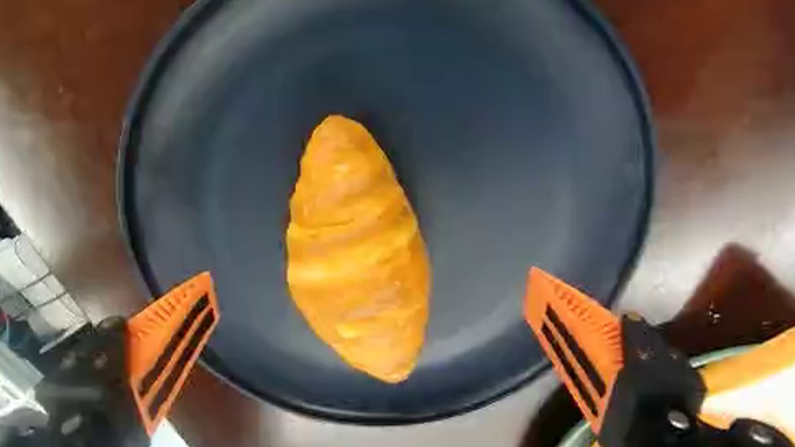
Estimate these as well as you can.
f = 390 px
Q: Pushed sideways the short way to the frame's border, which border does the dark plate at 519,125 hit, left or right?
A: Right
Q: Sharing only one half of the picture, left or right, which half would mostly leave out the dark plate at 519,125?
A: Left
